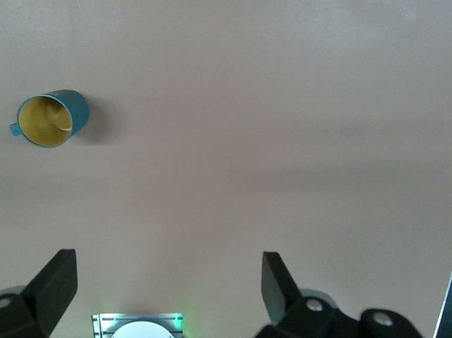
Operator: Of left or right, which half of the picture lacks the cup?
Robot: right
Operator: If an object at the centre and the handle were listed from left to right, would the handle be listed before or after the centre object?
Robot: before
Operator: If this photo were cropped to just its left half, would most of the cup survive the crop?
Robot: yes
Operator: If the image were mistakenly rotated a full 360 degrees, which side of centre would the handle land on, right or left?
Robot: left
